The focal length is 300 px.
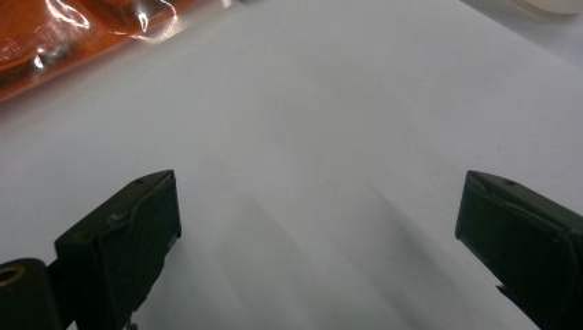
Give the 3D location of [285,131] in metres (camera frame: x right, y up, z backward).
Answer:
(-0.003, 0.016, -0.140)

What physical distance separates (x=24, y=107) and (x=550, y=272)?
0.666 ft

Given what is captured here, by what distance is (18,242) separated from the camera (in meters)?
0.11

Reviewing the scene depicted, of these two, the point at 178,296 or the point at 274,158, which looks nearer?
the point at 178,296

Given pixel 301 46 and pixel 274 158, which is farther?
pixel 301 46

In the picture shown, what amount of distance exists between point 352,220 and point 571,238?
2.82 inches

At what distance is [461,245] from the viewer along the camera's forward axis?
11.9 cm

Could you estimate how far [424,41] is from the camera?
164 millimetres

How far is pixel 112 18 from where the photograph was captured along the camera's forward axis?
14.6cm

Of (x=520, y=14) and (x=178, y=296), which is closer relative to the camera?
(x=178, y=296)

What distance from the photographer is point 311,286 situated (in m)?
0.11

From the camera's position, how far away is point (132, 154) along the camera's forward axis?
0.13 metres

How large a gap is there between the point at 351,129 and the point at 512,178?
0.243ft

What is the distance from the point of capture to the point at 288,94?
5.89 inches

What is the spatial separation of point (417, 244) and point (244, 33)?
13.9cm

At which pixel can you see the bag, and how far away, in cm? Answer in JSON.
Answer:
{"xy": [68, 35], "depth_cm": 13.7}

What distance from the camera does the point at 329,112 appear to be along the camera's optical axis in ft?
0.47

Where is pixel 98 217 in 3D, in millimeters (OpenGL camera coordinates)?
(-41, -11, -64)
